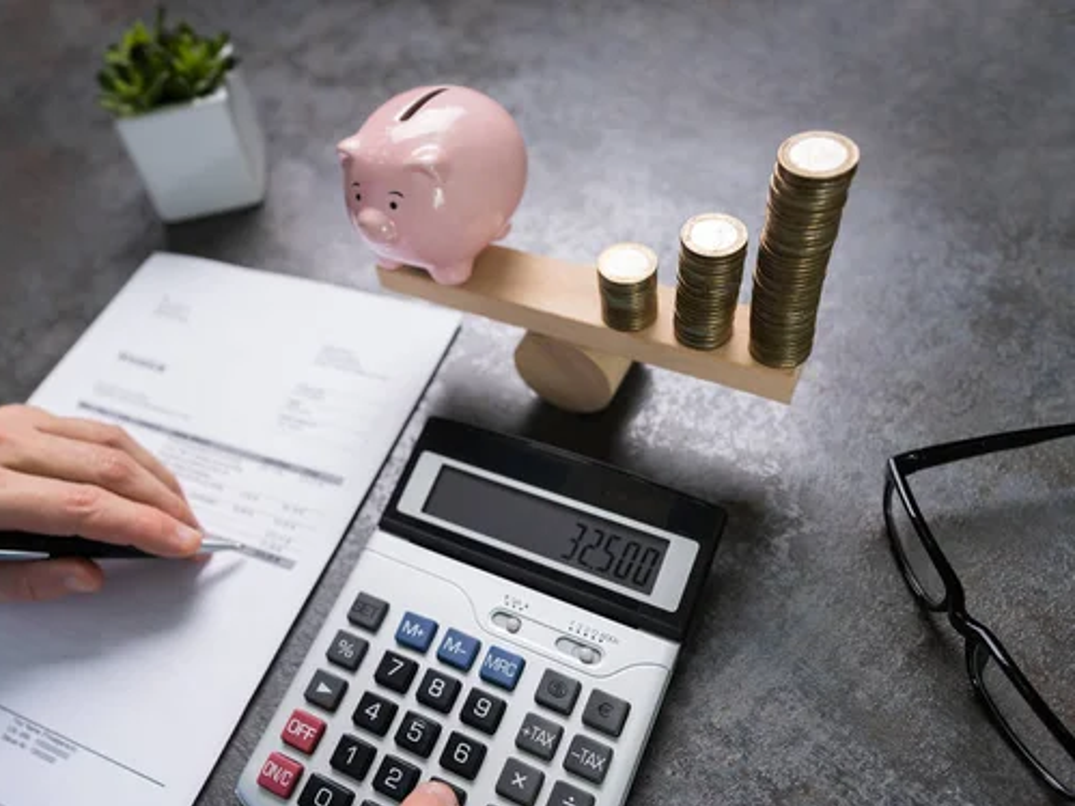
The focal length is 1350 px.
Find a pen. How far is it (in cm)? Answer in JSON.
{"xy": [24, 546], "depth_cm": 56.0}
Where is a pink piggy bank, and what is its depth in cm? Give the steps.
Pixel: (434, 179)
Edge pixels: (388, 268), (477, 91)
Apparent size = sqrt((477 - 388)**2 + (268 - 91)**2) = 198 px
Physical size ~ 7.7 cm
Distance from the camera = focal length * physical size / apparent size = 1350 * 7.7 / 198 = 52.5 cm
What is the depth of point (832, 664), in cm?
50.5
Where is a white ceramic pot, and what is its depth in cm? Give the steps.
Pixel: (201, 154)
Edge pixels: (138, 171), (261, 136)
Apparent size = sqrt((261 - 138)**2 + (171 - 136)**2) = 128 px
Physical size ~ 6.4 cm
Distance from the camera = focal length * physical size / apparent size = 1350 * 6.4 / 128 = 67.5 cm
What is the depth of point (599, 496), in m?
0.535
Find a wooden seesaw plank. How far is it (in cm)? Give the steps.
Pixel: (580, 315)
Edge pixels: (378, 268), (796, 380)
Apparent size = sqrt((796 - 378)**2 + (380 - 268)**2) = 433 px
Physical size ~ 17.5 cm
Distance from the camera = focal length * physical size / apparent size = 1350 * 17.5 / 433 = 54.6 cm
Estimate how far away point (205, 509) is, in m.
0.591
